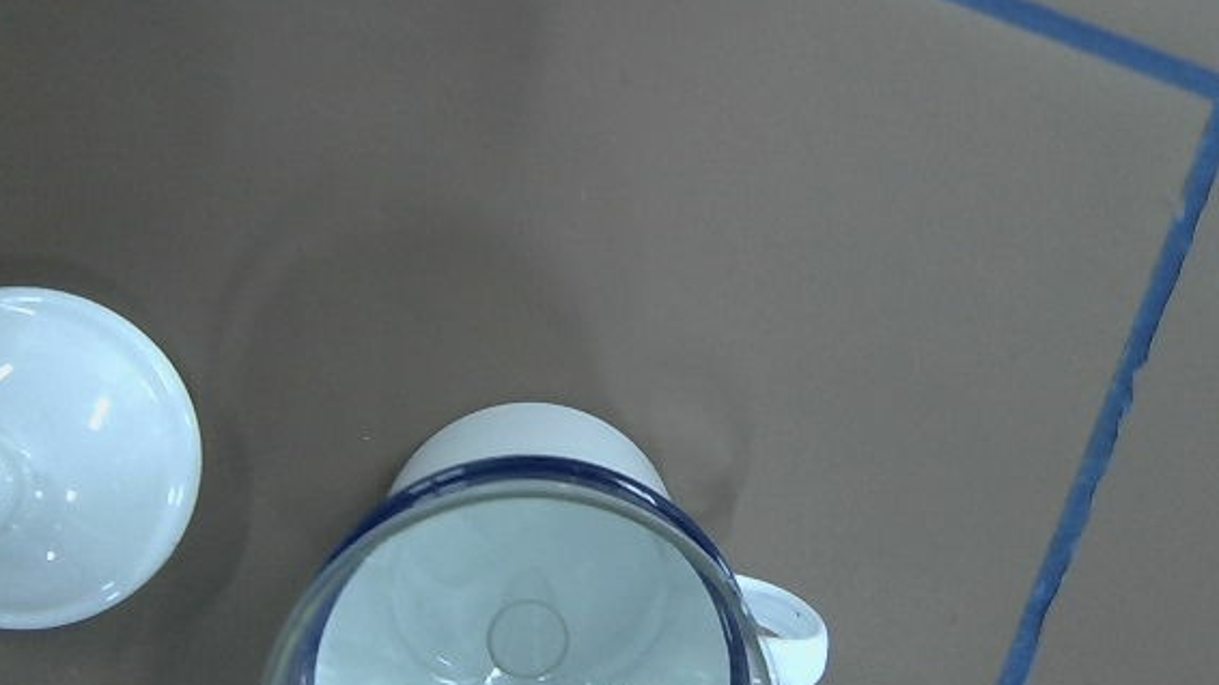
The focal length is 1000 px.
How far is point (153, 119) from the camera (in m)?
0.316
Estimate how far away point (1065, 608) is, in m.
0.343
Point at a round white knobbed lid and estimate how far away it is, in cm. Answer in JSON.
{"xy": [54, 444], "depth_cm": 30.6}
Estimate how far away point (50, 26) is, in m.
0.312
